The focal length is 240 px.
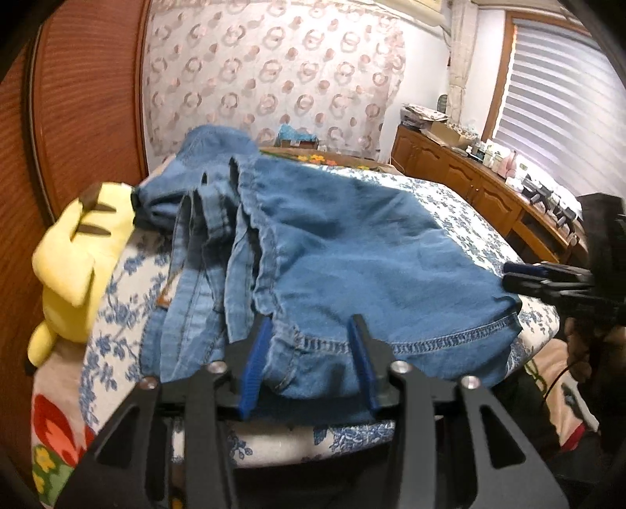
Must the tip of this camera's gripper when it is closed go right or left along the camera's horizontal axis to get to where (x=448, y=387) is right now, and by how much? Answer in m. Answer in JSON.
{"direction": "right", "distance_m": 0.051}

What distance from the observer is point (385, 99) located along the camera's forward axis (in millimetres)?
1800

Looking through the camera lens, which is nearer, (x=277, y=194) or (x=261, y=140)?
(x=277, y=194)

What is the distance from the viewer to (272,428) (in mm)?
132

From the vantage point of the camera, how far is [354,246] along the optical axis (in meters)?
0.242

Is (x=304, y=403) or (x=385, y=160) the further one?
(x=385, y=160)

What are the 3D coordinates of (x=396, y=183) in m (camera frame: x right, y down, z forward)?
(0.192, -0.171, 0.495)

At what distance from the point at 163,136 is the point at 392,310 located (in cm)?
228.7

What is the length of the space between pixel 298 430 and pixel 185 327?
104 mm

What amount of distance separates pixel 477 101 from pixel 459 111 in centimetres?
21.9

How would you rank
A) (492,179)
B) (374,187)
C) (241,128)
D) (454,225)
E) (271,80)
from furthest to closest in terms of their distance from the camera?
(241,128) > (271,80) > (492,179) > (454,225) > (374,187)

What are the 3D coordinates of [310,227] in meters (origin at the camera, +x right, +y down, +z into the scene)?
(-0.001, -0.031, 0.230)

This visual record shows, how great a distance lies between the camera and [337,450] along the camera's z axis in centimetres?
12.6

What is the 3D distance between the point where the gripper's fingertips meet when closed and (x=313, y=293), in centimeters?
4.5

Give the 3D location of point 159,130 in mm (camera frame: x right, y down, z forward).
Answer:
(-1333, -1141, 1574)

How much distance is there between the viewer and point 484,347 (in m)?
0.156

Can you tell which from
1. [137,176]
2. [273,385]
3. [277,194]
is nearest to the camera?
[273,385]

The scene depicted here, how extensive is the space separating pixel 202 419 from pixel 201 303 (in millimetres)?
124

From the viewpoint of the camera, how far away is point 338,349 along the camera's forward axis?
0.135 metres

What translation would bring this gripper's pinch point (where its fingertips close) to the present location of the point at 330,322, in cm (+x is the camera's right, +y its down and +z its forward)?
(1.3, 0.7, 2.5)

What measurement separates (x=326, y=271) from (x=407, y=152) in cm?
228.7

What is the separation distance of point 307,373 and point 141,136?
1332 mm

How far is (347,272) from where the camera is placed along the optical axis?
0.204 m

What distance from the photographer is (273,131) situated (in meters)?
1.897

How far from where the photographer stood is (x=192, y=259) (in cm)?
19.0

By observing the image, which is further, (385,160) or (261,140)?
(385,160)

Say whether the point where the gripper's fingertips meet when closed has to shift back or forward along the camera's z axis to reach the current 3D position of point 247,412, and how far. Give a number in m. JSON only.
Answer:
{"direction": "back", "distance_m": 0.063}
